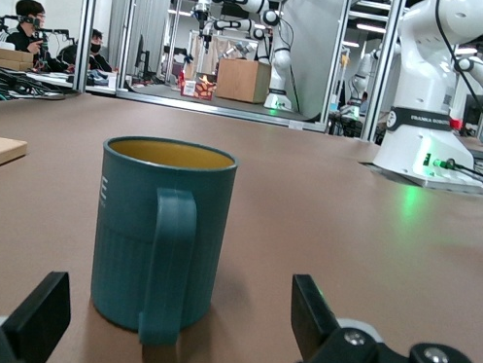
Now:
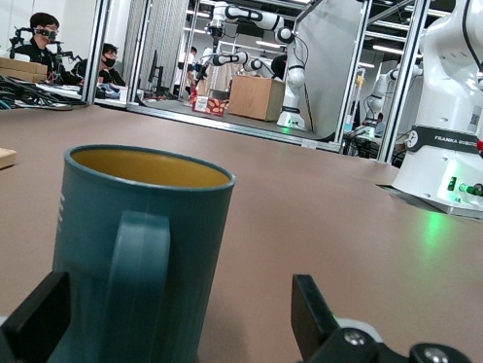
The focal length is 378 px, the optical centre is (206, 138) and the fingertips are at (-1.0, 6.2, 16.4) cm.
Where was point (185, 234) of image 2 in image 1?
[202, 205]
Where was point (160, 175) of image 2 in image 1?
[179, 160]
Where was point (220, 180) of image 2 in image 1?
[225, 163]
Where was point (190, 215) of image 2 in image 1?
[206, 191]
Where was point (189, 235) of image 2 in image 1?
[205, 206]
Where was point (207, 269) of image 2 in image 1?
[218, 233]
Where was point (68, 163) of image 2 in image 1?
[107, 151]
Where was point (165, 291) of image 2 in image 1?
[193, 247]
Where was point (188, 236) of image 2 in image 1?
[204, 208]
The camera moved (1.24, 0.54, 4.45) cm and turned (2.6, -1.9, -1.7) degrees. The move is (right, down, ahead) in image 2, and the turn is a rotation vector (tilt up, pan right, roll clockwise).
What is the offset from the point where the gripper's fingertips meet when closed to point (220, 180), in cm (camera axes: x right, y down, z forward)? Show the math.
Match in image 1: (225, 163)
Lens distortion: small
Without the rotation = (225, 163) rotated by (-2.6, 1.9, 1.7) degrees = (237, 181)
Disparity in x = 237 - 220 = 17 px
Pixels from centre = 237 - 206 = 31 px
Depth = (focal length * move right - pixels from centre * move ahead) / disparity = (378 * 1.24 - 31 * 4.45) / 17 = (468.72 - 137.95) / 17 = 330.77 / 17 = 19.5 cm
Right of the camera = (x - centre x) * depth / focal length = (220 - 206) * 19.5 / 378 = 0.7 cm
Down from the camera = (y - centre y) * depth / focal length = (180 - 138) * 19.5 / 378 = 2.2 cm
Offset = (right, down, depth) - fingertips = (0.7, 2.2, 19.5) - (-1.0, 6.2, 16.4) = (1.7, -4.0, 3.1) cm
Between the fingers? no
